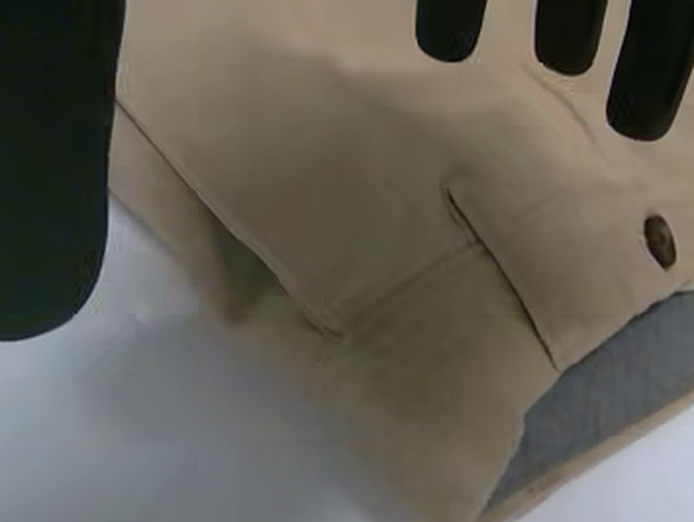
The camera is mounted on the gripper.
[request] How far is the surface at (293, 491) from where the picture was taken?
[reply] About 15.8cm
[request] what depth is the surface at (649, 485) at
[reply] About 20.8cm
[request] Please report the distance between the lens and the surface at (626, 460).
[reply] About 20.8cm
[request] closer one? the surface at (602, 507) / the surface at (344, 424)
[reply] The surface at (344, 424)
